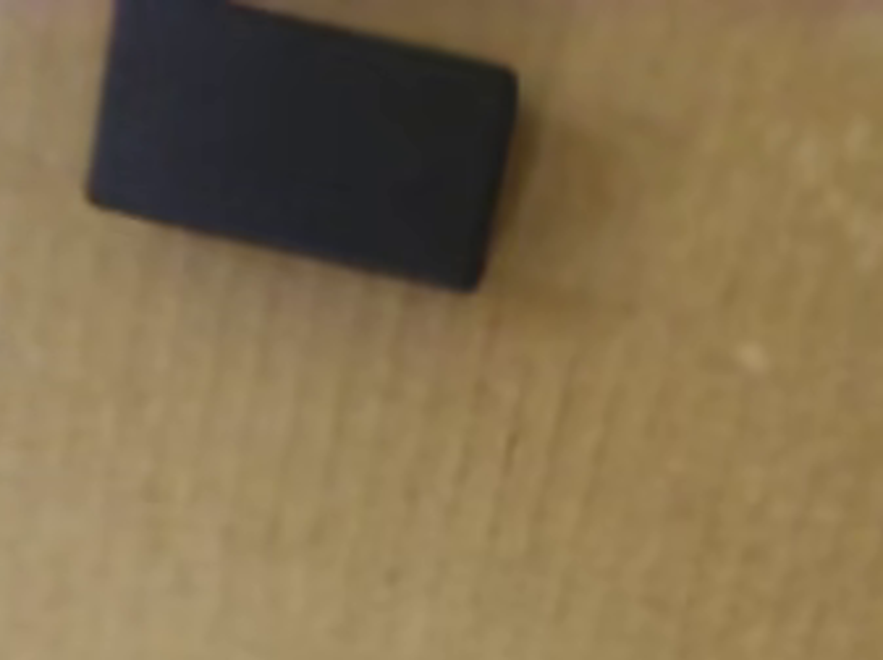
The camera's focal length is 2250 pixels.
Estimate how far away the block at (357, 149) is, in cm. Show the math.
True size ≈ 3.5 cm
Edges: (100, 90), (501, 183)
Size in the image = √((501 − 100)² + (183 − 90)²) = 412 px
Depth = focal length × true size / size in the image = 2250 × 3.5 / 412 = 19.1 cm
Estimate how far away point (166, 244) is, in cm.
20.9
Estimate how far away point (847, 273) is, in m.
0.21
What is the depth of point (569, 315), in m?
0.21
